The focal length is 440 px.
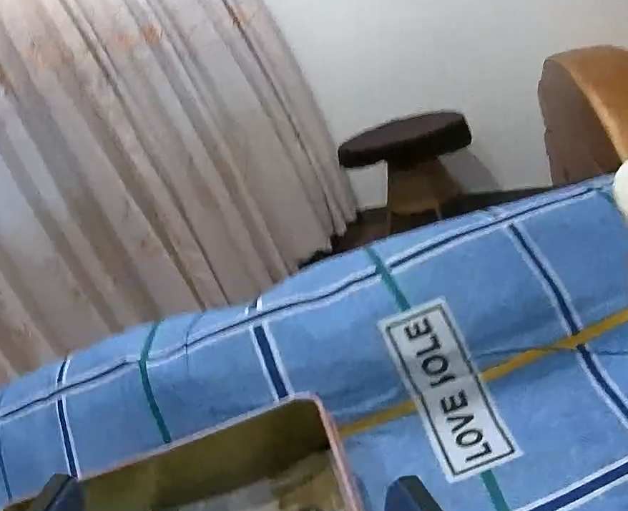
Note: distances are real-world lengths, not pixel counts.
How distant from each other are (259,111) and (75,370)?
182.8cm

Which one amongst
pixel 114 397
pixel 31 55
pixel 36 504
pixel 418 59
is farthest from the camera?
pixel 418 59

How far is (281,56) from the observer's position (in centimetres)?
216.0

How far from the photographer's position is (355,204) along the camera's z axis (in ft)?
8.327

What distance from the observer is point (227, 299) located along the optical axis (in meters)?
1.601

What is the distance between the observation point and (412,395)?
0.684 ft

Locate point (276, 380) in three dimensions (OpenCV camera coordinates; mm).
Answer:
(-19, 65, 223)

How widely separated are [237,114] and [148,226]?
0.813 m

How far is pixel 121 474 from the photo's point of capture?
0.182m

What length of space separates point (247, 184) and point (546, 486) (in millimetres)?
1792

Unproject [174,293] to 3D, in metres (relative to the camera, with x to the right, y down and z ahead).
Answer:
(-0.444, 0.116, 1.350)

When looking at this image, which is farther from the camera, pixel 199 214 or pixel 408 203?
pixel 408 203

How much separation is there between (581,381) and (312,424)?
0.140 m

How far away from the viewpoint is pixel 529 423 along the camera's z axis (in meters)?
0.180

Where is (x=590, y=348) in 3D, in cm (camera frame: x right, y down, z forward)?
(14.9, 3.8, 19.7)

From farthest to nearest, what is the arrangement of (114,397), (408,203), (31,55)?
1. (408,203)
2. (31,55)
3. (114,397)

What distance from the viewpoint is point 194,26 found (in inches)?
67.85

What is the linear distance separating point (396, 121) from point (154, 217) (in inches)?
51.70

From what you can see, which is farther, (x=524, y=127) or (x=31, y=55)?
(x=524, y=127)

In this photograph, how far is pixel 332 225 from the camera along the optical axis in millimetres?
2335

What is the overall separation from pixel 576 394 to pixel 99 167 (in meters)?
1.305

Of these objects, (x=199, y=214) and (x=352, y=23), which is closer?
(x=199, y=214)

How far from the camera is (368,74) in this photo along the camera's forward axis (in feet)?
7.295
